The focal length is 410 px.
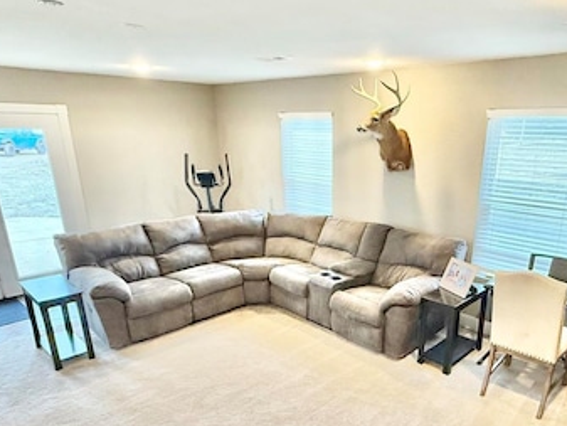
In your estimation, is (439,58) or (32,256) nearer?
(439,58)

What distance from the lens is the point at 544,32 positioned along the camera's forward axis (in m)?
2.50

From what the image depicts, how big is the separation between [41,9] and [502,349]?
346 centimetres

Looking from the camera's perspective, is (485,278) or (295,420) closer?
(295,420)

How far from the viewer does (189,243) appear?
16.8ft

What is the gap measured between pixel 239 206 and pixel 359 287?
9.58 ft

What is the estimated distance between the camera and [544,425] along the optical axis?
2.30 m

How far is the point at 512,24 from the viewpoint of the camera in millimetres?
2365

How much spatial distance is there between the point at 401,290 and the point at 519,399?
1242mm

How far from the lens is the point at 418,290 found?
10.9 ft

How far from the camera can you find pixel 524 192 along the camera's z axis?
3295 millimetres

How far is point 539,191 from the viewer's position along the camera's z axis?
3.20 m

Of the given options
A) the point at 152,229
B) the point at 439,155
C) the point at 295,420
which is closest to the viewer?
the point at 295,420

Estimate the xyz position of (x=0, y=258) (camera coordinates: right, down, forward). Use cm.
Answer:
(-305, 59, 515)

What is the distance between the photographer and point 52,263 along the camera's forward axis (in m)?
5.50

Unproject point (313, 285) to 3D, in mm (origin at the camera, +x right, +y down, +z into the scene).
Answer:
(334, 754, 4064)

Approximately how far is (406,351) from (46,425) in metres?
2.68

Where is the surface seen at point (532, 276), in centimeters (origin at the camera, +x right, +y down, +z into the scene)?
(160, 41, 238)

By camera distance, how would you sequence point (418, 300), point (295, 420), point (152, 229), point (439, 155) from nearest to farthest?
point (295, 420), point (418, 300), point (439, 155), point (152, 229)

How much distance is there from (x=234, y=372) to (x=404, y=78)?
10.4 feet

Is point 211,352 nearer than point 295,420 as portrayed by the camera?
No

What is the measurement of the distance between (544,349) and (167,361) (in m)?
2.97

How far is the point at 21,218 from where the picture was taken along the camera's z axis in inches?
207
